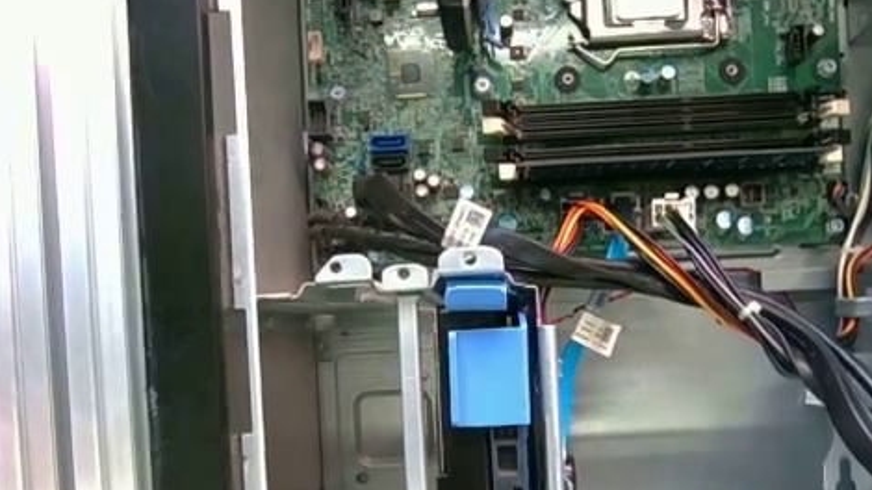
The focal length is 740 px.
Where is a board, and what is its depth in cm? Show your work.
Pixel: (384, 73)
Endpoints: (308, 66), (839, 66)
Size in pixels = 839 − 308 = 531 px
Actual size ≈ 24.2 cm
Depth = focal length × actual size / size in pixels = 740 × 24.2 / 531 = 33.7 cm
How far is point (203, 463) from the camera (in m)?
0.181
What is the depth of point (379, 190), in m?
0.283
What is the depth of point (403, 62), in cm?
33.5
